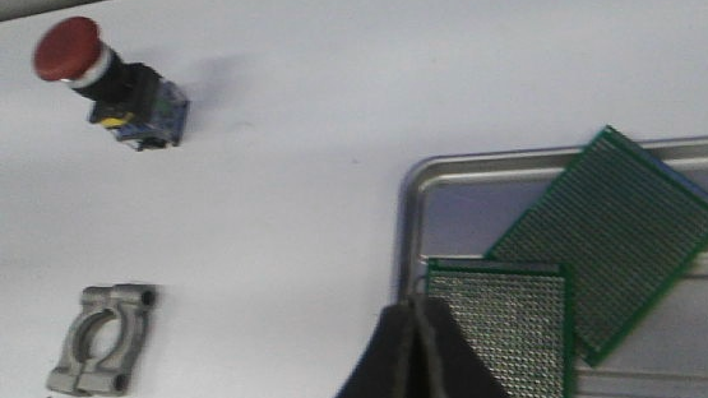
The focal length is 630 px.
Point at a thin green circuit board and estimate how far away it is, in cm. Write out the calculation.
Pixel: (619, 217)
Opposite edges: (550, 185), (665, 292)
Size in the image = sqrt((665 - 550)^2 + (292 - 185)^2) = 157 px
Physical size: about 6.2 cm
Depth = focal length * physical size / size in the image = 630 * 6.2 / 157 = 24.9 cm
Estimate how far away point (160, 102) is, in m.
0.35
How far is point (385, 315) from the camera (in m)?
0.11
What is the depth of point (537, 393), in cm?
24.1
